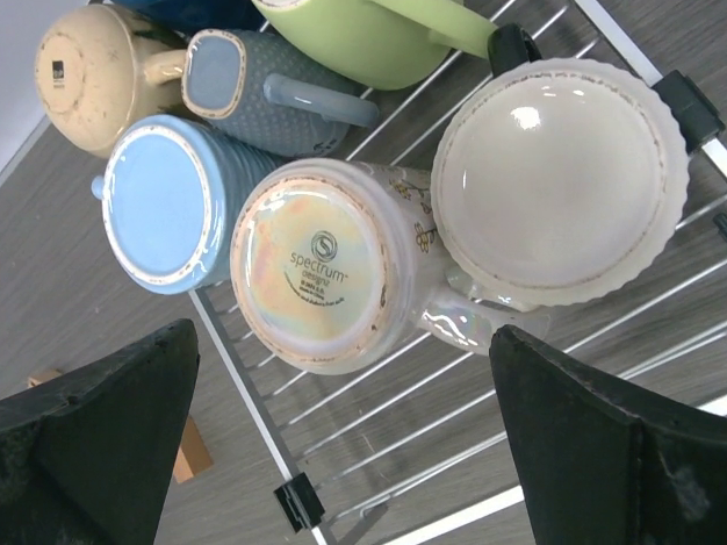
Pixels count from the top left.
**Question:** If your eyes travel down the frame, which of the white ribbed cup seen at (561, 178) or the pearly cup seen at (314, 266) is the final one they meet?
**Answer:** the pearly cup

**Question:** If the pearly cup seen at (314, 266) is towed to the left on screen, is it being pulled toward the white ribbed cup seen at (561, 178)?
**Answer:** no

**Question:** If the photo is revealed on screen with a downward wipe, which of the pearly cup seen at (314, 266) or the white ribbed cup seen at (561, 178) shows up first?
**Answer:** the white ribbed cup

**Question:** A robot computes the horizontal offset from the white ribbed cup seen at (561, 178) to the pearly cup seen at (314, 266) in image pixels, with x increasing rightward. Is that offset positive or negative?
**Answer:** negative

